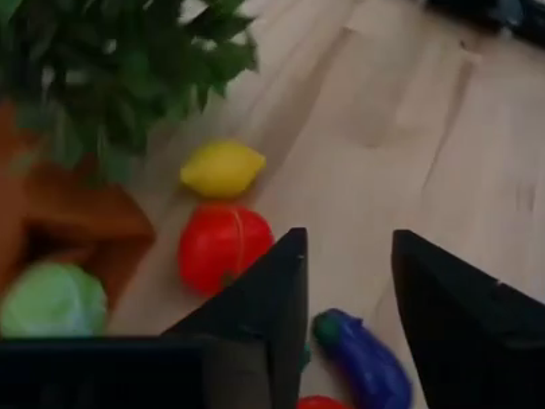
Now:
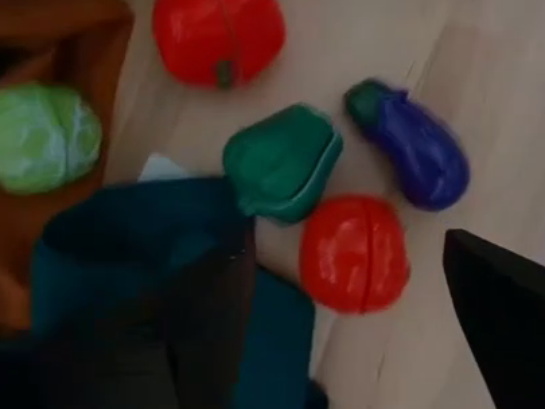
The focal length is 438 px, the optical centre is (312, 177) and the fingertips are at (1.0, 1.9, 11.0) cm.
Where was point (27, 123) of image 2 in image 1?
[60, 292]
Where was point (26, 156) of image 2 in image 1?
[50, 318]
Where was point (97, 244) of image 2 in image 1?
out of view
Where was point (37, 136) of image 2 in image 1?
[64, 304]
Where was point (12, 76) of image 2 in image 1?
[57, 257]
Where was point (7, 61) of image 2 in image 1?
[53, 247]
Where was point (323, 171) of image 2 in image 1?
[293, 375]
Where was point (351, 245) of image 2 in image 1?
out of view
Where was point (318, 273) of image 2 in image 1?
out of view
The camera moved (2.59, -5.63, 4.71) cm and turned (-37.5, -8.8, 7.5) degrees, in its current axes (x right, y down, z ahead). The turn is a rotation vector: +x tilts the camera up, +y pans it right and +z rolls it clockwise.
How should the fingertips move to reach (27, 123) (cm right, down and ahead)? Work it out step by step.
Same point in image 1: (60, 292)
Lens distortion: small
Without the rotation = (60, 292) rotated by (37.5, 8.8, -7.5) degrees = (136, 23)
Parallax in x = 136 - 27 = 109 px
Pixels from centre = 136 - 312 = -176 px
Depth = (focal length · move right - pixels from centre · move ahead) / parallax = (438 · 2.59 - (-176) · 4.71) / 109 = (1134.42 - (-828.96)) / 109 = 1963.38 / 109 = 18.0 cm
Right of the camera ≈ -11.9 cm
Down from the camera ≈ -2.3 cm
Offset = (right, down, depth) - fingertips = (-11.9, -2.3, 18.0) - (1.0, 1.9, 11.0) = (-12.9, -4.2, 7.0) cm
Between the fingers? no
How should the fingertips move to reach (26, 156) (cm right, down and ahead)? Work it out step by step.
Same point in image 1: (50, 318)
Lens distortion: small
Without the rotation = (50, 318) rotated by (37.5, 8.8, -7.5) degrees = (138, 49)
Parallax in x = 138 - 26 = 112 px
Pixels from centre = 138 - 312 = -174 px
Depth = (focal length · move right - pixels from centre · move ahead) / parallax = (438 · 2.59 - (-174) · 4.71) / 112 = (1134.42 - (-819.54)) / 112 = 1953.96 / 112 = 17.4 cm
Right of the camera = (x - centre x) · depth / focal length = (26 - 312) · 17.4 / 438 = -11.4 cm
Down from the camera = (y - centre y) · depth / focal length = (156 - 177) · 17.4 / 438 = -0.8 cm
Offset = (right, down, depth) - fingertips = (-11.4, -0.8, 17.4) - (1.0, 1.9, 11.0) = (-12.4, -2.7, 6.4) cm
Between the fingers? no
